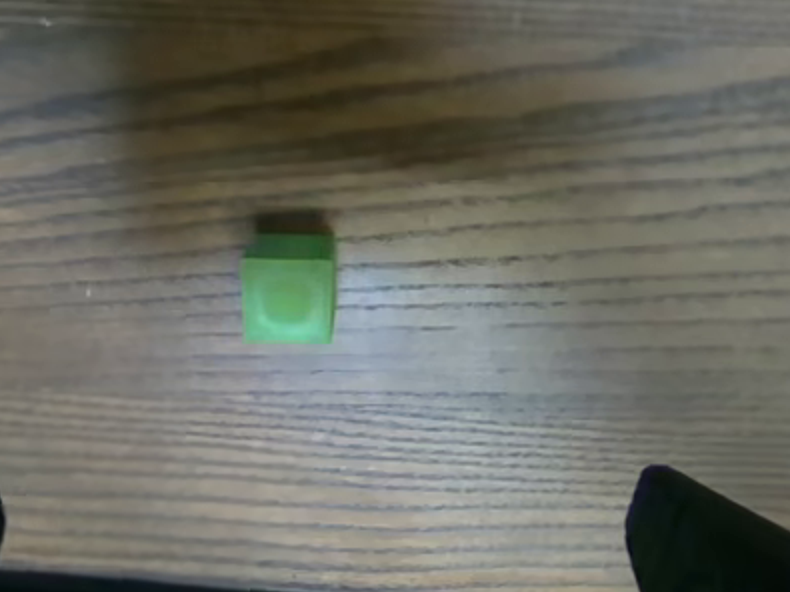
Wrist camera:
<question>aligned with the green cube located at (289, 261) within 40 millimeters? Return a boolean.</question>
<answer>True</answer>
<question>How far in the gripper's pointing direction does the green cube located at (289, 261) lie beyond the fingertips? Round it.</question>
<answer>9 centimeters.</answer>
